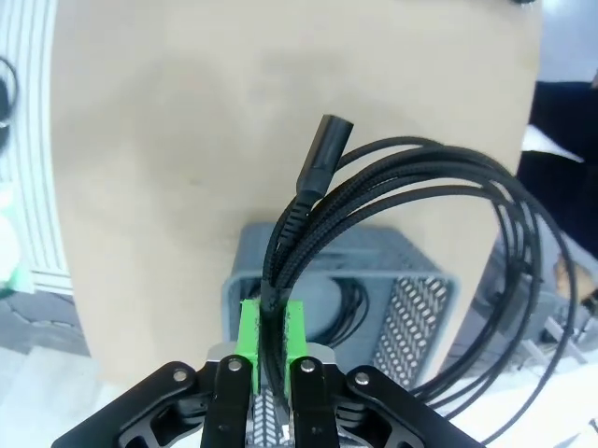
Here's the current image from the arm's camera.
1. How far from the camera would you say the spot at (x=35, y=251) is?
20.4 in
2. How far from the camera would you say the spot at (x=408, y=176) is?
5.3 in
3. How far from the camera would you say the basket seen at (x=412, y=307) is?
15.2 in
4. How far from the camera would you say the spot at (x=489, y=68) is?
12.9 in
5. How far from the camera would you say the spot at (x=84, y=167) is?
13.2 in
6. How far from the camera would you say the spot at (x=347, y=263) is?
11.7 in
